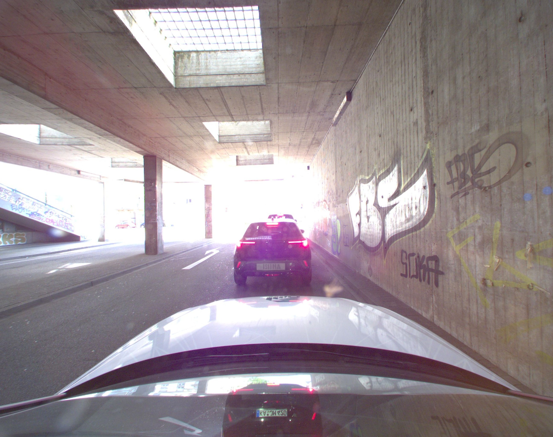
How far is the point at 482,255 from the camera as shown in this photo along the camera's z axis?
2.10 meters

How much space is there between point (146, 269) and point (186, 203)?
48.6m

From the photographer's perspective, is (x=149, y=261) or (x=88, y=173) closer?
(x=149, y=261)

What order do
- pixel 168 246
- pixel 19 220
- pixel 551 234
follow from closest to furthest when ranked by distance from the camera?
pixel 551 234 → pixel 168 246 → pixel 19 220

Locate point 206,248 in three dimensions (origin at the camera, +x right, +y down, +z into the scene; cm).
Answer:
(-390, 160, 1090)

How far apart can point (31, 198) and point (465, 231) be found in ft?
73.6

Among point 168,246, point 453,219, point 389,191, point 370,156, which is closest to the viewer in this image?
point 453,219

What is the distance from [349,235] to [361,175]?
1.83 metres

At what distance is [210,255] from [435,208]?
800 cm

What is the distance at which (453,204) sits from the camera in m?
2.44

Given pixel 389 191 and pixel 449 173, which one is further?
pixel 389 191

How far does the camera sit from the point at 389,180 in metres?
3.82

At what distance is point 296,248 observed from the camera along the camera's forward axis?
447 centimetres

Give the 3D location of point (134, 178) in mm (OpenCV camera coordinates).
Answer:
(-11395, -3003, 16181)

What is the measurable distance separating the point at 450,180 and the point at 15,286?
8.33 m

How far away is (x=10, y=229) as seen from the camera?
12922 mm

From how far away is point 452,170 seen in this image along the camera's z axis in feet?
8.02

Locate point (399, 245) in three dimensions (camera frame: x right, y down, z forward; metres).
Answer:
(2.03, 0.47, 3.52)

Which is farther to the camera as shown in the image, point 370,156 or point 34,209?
point 34,209

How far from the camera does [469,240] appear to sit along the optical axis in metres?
2.24

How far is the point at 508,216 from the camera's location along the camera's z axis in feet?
6.13

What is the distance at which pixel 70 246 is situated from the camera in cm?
1278

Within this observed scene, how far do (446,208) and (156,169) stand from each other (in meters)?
9.62
